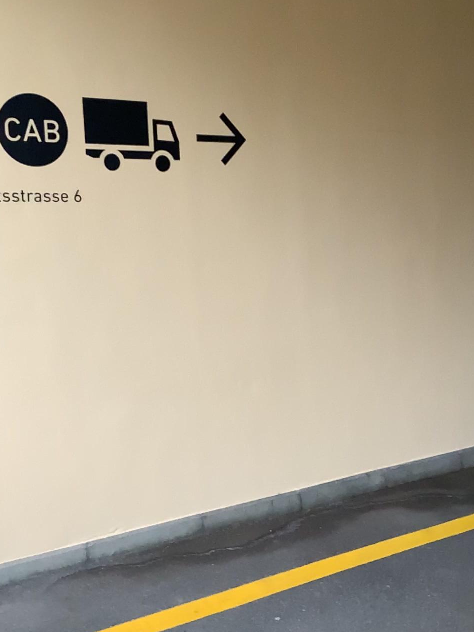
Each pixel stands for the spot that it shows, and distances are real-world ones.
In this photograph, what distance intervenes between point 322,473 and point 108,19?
272 cm

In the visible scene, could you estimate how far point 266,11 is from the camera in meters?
4.26

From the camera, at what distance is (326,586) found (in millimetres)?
3421

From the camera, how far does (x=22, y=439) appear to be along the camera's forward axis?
12.1 feet

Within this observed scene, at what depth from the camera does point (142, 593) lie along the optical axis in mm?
3422

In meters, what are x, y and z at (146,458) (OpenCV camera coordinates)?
(-0.46, 0.72, 4.03)

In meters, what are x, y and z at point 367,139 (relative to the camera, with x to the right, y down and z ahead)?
(0.77, -1.04, 4.66)

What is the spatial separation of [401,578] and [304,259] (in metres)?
1.81

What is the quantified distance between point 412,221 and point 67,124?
2229 mm

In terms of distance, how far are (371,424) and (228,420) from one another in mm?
995

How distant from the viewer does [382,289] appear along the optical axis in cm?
478

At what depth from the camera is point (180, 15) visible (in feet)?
13.1

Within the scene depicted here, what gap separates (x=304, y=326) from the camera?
4494 millimetres

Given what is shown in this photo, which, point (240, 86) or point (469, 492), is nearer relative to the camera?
point (240, 86)

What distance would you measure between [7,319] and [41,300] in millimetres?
180

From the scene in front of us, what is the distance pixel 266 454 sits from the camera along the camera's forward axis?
4.41 m

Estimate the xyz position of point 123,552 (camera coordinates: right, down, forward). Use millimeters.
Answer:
(-552, 1151, 3874)

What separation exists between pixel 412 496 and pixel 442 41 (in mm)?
2777

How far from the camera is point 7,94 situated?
11.7ft
